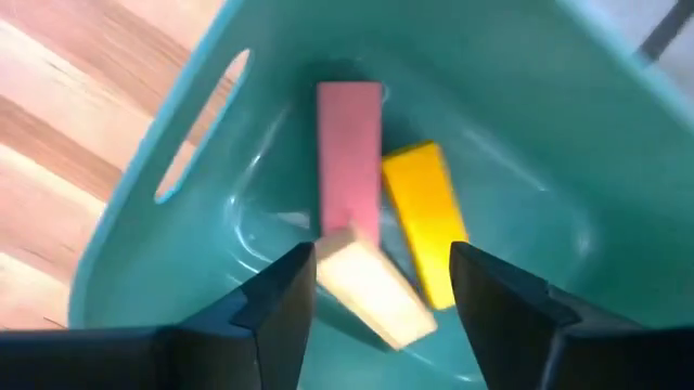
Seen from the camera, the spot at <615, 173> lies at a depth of 133 mm.
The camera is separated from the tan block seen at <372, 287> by 138 mm.
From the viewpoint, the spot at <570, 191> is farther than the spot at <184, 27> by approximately 28 mm.
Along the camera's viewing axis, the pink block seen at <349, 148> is 131 mm out.
